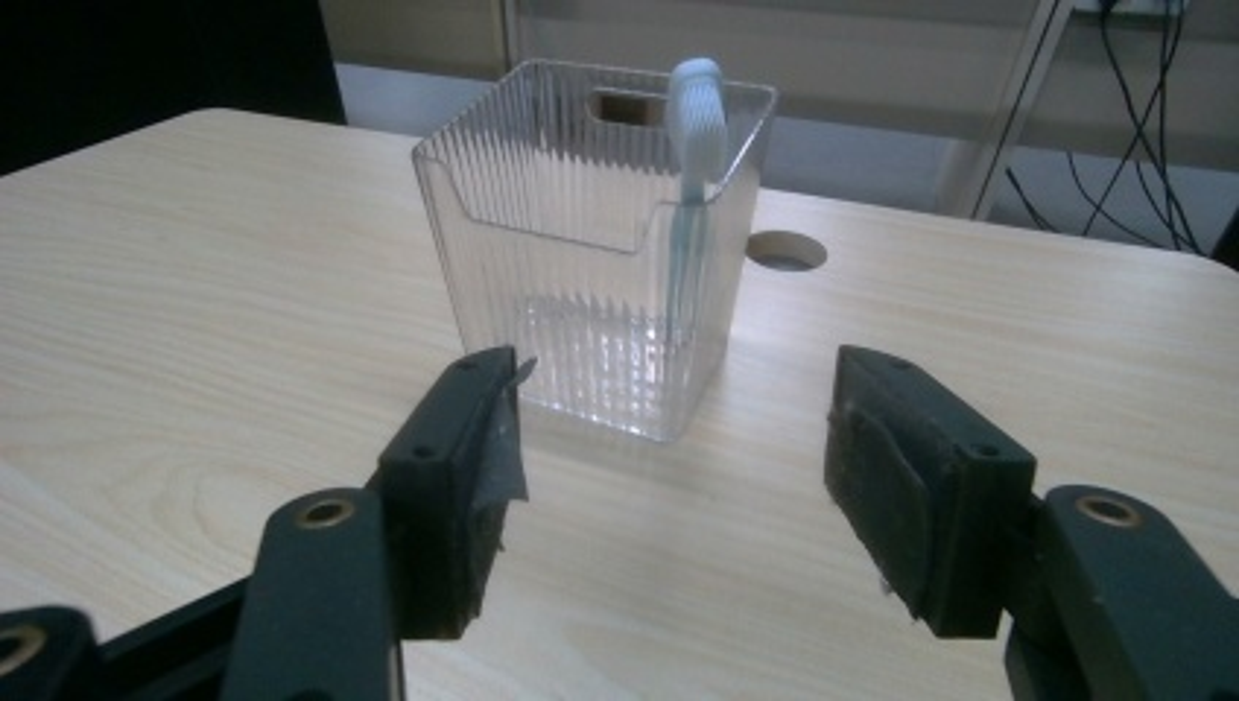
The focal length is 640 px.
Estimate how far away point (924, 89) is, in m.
1.33
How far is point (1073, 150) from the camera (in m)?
1.29
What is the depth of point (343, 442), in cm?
25.7
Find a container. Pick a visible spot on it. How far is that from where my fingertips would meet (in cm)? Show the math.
Where the fingertips would meet: at (668, 387), depth ≈ 11.2 cm
Container: at (547, 170), depth ≈ 29.5 cm
Forward = object depth − fingertip depth = 29.5 − 11.2 = 18.3 cm
Right of the fingertips ≈ -4.2 cm
Down from the fingertips ≈ -9.0 cm
Straight-line distance = √(forward² + right² + down²) = √(18.3² + (-4.2)² + (-9.0)²) = 20.8 cm
